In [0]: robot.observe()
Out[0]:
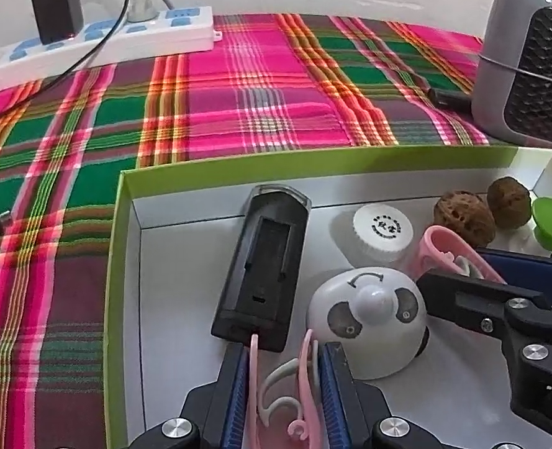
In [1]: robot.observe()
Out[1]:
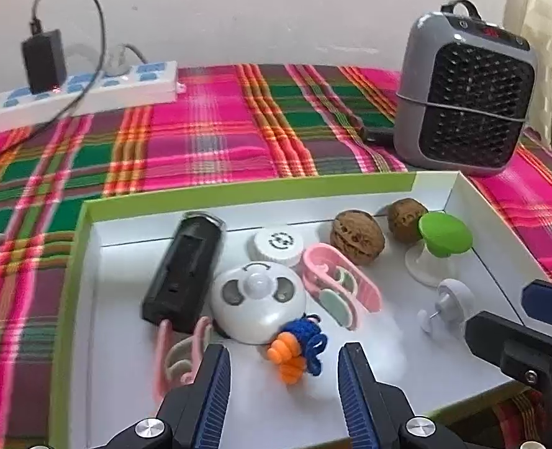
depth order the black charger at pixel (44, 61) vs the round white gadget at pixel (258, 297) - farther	The black charger.
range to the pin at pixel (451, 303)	18 centimetres.
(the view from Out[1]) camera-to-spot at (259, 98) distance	40 centimetres.
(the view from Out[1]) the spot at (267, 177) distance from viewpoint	28 centimetres.
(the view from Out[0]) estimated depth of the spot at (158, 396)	12 centimetres.
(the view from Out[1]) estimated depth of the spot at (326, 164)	30 centimetres.
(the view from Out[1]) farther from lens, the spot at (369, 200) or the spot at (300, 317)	The spot at (369, 200).
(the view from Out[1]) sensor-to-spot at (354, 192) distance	23 centimetres.
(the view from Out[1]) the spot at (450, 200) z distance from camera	25 centimetres.
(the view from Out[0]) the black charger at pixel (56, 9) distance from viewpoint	27 centimetres.
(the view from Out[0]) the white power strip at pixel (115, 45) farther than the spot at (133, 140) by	8 centimetres.
